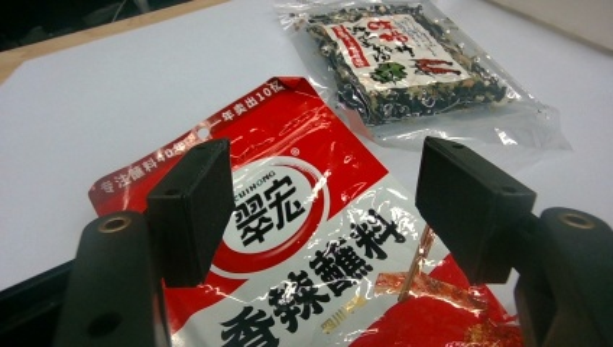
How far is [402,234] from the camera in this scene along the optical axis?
0.177 meters

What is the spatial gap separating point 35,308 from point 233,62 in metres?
0.281

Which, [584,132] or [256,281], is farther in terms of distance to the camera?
[584,132]

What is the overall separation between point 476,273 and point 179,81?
28.7 cm

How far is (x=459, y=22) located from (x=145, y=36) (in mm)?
352

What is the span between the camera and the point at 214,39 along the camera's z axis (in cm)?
33.4

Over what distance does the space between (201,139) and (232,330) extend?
11.5cm

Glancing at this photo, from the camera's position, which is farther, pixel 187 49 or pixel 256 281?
pixel 187 49

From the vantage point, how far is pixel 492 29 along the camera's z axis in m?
0.348

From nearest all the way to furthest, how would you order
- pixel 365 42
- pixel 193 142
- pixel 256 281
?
pixel 256 281 → pixel 193 142 → pixel 365 42

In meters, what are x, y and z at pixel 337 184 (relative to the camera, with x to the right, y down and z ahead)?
(0.019, 0.006, 0.195)

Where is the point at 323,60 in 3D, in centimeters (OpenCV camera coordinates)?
(1.5, -10.2, 28.1)

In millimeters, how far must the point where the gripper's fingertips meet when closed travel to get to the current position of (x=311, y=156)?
94

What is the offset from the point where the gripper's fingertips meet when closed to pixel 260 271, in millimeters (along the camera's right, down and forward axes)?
(-29, 57, 63)

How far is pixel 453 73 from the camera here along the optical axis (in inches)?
10.81

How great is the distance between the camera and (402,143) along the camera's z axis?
0.236 m

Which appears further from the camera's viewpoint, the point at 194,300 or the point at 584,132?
the point at 584,132

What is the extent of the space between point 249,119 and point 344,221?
0.091m

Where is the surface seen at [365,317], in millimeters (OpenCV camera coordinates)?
(28, 69, 150)

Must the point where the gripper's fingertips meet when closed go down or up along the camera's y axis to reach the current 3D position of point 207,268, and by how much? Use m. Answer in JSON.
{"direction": "down", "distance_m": 0.030}

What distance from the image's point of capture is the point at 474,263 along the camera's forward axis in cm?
8.1

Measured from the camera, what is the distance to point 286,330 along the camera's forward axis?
0.149 m

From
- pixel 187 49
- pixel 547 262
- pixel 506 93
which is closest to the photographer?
pixel 547 262

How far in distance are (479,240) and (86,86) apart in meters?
0.337

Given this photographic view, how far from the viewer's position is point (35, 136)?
247 millimetres

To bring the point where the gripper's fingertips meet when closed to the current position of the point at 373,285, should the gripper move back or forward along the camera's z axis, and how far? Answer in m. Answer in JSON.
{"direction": "forward", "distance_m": 0.055}

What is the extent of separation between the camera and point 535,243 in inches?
2.68
